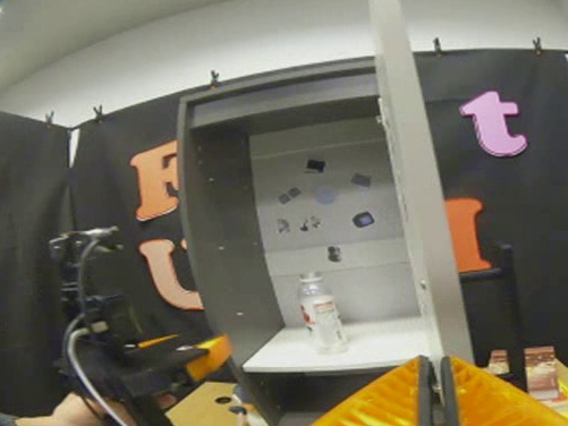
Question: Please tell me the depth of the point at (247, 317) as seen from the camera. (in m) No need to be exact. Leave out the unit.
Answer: 0.23

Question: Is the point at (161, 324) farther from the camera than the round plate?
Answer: no round plate in this image

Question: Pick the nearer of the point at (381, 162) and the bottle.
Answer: bottle

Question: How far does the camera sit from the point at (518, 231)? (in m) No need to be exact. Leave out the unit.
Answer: 0.26

